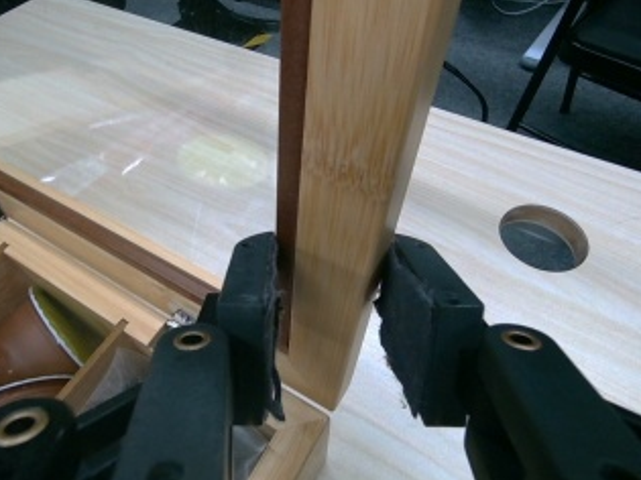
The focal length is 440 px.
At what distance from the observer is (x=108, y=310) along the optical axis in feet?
0.515

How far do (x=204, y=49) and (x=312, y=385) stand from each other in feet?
1.165

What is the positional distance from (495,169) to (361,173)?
0.261 m

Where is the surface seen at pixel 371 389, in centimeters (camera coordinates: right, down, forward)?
(2.4, 7.3, 21.7)

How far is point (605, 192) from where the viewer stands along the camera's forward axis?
29.5cm

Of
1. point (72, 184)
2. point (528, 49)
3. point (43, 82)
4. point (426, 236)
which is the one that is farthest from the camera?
point (528, 49)

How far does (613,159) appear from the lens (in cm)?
121.1

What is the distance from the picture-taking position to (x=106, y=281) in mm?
164

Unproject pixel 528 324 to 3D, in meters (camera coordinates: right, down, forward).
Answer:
(0.108, 0.044, 0.238)

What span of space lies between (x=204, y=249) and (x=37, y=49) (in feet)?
0.988

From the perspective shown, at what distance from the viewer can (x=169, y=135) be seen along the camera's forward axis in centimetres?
32.6

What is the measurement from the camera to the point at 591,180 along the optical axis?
0.302m

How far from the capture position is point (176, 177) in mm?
299

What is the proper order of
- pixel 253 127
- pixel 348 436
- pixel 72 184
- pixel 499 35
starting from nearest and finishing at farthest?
pixel 348 436 → pixel 72 184 → pixel 253 127 → pixel 499 35

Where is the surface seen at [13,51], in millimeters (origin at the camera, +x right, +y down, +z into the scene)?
(-291, -178, 395)

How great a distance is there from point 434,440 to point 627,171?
22.9 centimetres

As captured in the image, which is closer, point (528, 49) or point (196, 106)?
point (196, 106)

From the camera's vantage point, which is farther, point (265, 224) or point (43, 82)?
point (43, 82)

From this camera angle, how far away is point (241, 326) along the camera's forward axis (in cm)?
7.1

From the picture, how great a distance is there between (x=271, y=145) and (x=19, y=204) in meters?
0.180

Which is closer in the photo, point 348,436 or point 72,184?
point 348,436

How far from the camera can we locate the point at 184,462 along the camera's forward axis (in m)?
0.046

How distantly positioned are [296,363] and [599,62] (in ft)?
3.000
